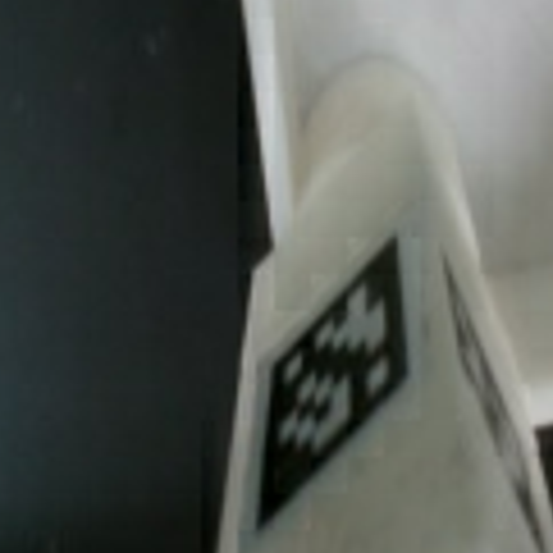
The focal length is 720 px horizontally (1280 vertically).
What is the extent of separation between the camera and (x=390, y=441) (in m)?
0.070

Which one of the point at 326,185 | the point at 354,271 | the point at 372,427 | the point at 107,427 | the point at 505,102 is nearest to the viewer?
the point at 372,427

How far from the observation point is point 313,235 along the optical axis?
10.9 centimetres

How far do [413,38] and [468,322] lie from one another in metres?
0.056

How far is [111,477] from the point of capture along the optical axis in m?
0.165

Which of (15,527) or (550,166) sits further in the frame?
(15,527)

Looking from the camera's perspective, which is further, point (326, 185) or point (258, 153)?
point (258, 153)

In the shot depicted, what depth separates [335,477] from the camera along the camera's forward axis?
74 mm

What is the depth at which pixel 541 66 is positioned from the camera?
134mm

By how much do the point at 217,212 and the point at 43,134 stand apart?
0.035 metres

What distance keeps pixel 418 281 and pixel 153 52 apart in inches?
2.93

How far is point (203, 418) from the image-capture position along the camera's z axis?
15.9 cm

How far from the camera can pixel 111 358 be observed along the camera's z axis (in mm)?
158

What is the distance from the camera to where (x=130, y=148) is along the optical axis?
145 millimetres

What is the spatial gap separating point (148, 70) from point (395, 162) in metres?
0.058

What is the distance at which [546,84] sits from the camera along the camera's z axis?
13.5cm

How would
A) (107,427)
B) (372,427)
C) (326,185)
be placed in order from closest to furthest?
(372,427), (326,185), (107,427)

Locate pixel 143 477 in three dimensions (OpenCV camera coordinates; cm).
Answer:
(-2.9, 2.5, 16.4)

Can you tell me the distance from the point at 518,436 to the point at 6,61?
0.341 ft

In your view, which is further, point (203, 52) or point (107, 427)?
point (107, 427)

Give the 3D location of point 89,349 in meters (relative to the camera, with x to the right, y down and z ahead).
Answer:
(-0.040, 0.009, 0.157)

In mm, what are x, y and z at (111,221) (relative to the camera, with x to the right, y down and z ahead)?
(-34, -6, 150)

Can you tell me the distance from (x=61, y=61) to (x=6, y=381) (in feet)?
0.144
